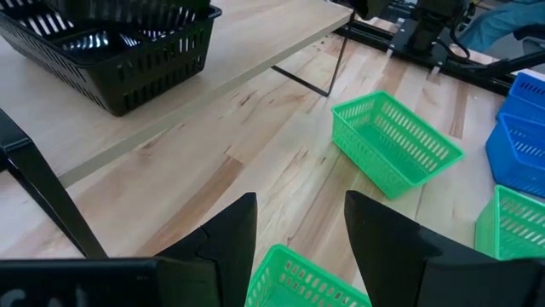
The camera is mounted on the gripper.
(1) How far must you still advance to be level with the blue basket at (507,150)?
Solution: The fingertips would draw even with the blue basket at (507,150) after a forward move of 27.8 cm.
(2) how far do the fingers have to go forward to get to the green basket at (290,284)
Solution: The forward offset of the green basket at (290,284) from the gripper's fingertips along the approach axis is 11.1 cm.
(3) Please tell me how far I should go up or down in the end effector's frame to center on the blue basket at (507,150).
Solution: The up/down move of the end effector in its own frame that lines it up with the blue basket at (507,150) is 7.1 cm down.
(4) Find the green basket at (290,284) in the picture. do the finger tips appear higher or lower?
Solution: The finger tips are higher in the picture.
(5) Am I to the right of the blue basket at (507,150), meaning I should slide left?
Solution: Nope
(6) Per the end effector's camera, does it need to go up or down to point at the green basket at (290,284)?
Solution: As shown by the wrist cam, the gripper reaches the green basket at (290,284) in aim by moving down.
